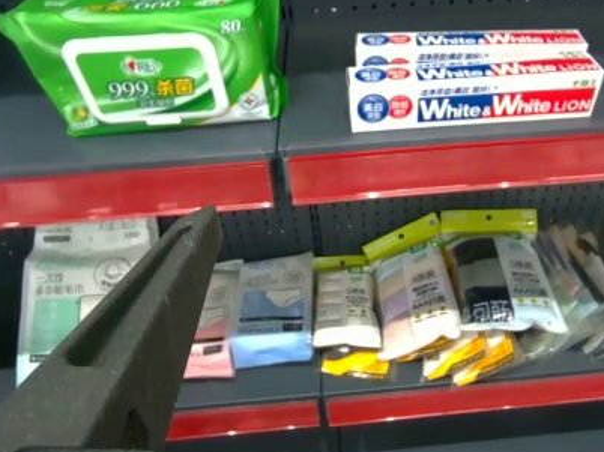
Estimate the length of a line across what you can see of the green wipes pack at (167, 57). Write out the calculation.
Actual span ≈ 19.1 cm
Opposite edges: (29, 67), (275, 50)
Apparent span = √((275 − 29)² + (67 − 50)²) = 247 px
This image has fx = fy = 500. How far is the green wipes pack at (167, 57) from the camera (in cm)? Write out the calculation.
Distance from the camera = focal length × actual span / apparent span = 500 × 19.1 / 247 = 38.7 cm
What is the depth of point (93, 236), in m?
0.728
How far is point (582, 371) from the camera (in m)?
0.713
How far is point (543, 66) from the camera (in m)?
0.410
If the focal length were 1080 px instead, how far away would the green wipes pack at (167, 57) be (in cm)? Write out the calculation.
Distance from the camera = focal length × actual span / apparent span = 1080 × 19.1 / 247 = 83.5 cm
